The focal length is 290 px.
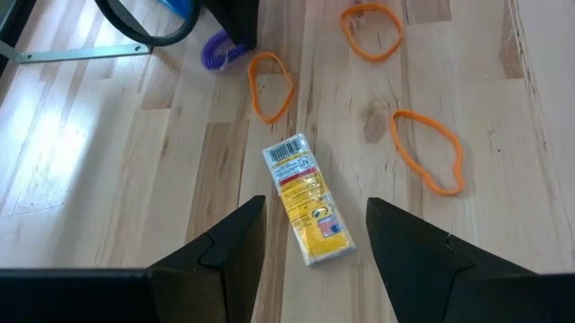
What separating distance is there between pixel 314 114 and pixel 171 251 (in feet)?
0.552

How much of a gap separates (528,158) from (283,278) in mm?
193

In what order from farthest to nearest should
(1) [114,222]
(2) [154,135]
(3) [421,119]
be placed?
(2) [154,135] > (1) [114,222] > (3) [421,119]

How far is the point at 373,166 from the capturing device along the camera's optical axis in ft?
0.740

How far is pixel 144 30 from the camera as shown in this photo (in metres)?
0.314

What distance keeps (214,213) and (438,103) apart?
203mm

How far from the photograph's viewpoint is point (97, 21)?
0.374 meters

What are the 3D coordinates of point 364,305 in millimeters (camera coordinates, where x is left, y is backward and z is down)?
(-51, -195, 95)

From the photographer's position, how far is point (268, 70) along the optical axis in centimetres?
28.2

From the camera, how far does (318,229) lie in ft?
0.675

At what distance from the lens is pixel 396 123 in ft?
0.763

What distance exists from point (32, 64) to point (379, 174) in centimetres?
45.5

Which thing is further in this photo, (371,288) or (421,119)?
(421,119)

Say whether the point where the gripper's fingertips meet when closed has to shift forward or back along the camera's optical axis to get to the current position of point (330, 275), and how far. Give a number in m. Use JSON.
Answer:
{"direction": "forward", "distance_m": 0.097}

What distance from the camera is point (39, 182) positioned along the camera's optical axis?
304 mm

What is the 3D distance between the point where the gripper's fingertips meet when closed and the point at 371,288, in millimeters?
119

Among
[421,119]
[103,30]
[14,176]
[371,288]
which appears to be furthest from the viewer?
[103,30]

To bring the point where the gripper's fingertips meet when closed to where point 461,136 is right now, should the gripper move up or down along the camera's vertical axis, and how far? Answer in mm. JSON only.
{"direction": "up", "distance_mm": 40}

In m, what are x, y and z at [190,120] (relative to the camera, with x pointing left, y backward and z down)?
(0.096, -0.284, -0.043)

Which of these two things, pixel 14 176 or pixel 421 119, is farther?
pixel 14 176

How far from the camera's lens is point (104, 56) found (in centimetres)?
34.7

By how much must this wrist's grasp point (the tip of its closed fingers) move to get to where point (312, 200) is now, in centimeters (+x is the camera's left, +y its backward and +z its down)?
(-0.7, -10.4, 0.7)

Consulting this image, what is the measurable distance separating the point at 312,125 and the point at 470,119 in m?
0.122

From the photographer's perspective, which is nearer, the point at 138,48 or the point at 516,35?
the point at 516,35

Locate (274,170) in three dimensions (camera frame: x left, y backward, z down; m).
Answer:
(0.012, -0.229, 0.004)

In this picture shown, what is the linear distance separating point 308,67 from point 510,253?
8.31 inches

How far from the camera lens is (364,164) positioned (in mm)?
227
